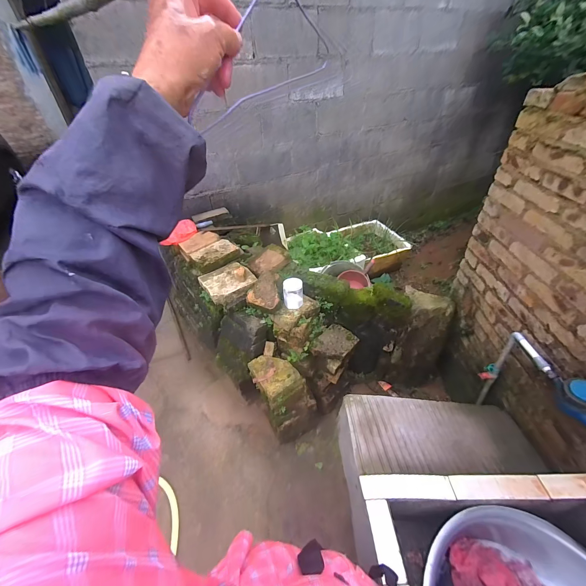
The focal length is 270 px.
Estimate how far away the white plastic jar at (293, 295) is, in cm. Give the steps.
Endpoints: (292, 277), (294, 309)
True size: about 15.0 cm
Size in the image = sqrt((294 - 292)^2 + (309 - 277)^2) = 32 px
Depth = focal length * true size / size in the image = 270 * 15.0 / 32 = 126.6 cm
